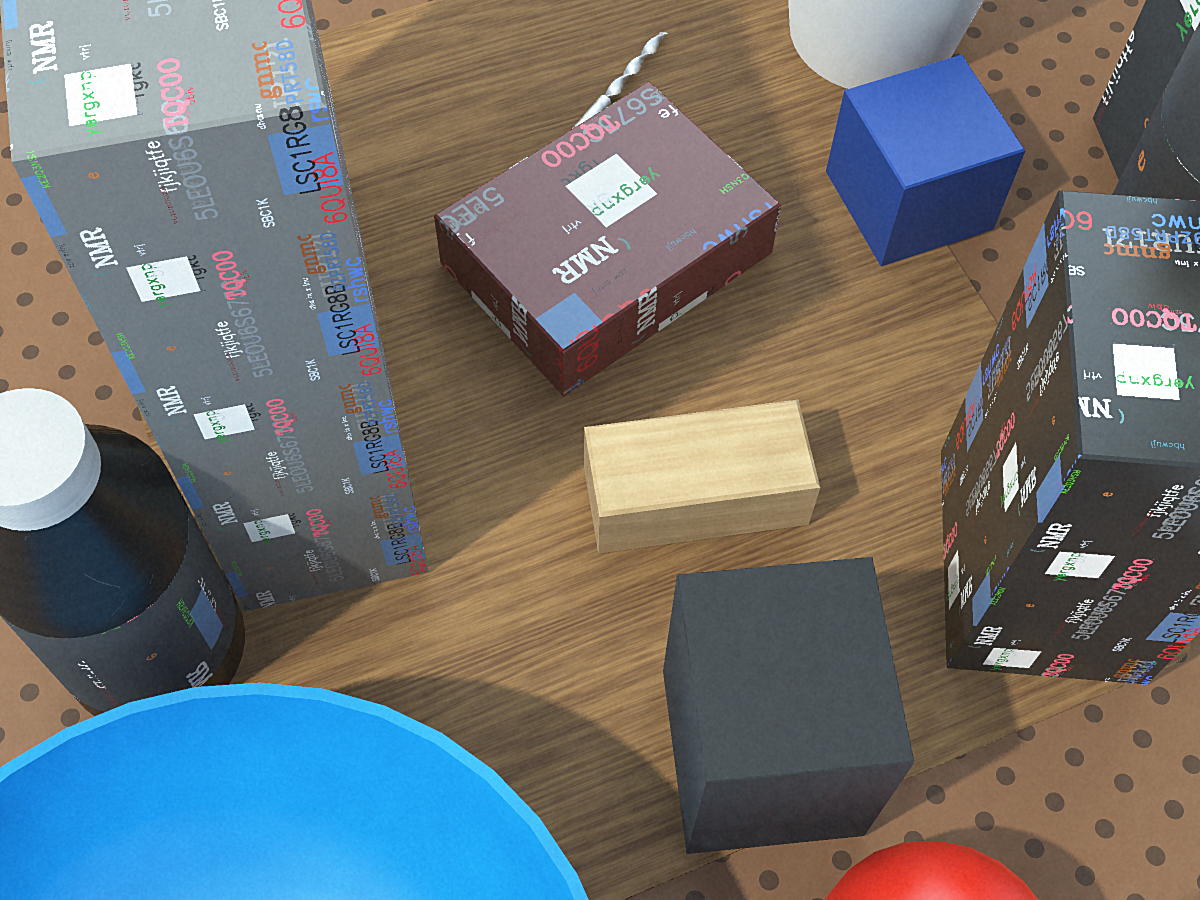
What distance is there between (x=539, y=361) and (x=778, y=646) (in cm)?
15.3

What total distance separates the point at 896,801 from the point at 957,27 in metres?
0.268

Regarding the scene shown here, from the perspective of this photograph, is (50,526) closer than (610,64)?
Yes

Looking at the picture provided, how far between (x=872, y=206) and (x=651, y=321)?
0.086m

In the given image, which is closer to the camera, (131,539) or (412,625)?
(131,539)

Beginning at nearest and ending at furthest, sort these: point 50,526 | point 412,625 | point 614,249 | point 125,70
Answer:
1. point 125,70
2. point 50,526
3. point 412,625
4. point 614,249

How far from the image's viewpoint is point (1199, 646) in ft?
1.498

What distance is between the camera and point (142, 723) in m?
0.378

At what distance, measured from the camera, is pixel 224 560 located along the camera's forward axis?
42.3cm

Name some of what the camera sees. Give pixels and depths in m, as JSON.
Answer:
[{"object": "block", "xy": [699, 475], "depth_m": 0.448}, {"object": "bottle", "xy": [106, 561], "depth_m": 0.359}]

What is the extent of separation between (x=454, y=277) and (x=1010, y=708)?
227 millimetres

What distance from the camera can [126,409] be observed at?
19.30 inches

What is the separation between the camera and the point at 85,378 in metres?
0.495

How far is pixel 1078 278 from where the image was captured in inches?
13.89

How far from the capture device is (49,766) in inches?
14.67

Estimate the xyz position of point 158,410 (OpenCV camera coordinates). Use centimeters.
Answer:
(-10.2, -0.9, 34.9)

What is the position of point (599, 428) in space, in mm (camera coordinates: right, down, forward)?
(0, -6, 455)

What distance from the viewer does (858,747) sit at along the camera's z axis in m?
0.364
